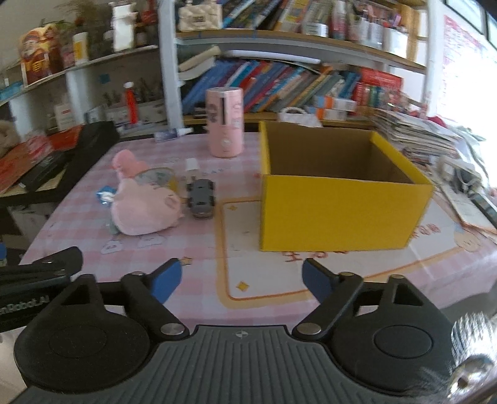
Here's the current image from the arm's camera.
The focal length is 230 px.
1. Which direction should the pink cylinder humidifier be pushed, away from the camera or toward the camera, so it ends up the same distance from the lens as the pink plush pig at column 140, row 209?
toward the camera
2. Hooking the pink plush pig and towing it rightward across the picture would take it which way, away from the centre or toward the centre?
toward the centre
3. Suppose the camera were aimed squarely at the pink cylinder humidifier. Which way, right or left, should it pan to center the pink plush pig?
left
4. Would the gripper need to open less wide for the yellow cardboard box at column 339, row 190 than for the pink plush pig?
no
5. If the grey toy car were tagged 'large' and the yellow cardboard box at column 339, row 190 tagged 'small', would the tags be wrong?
yes
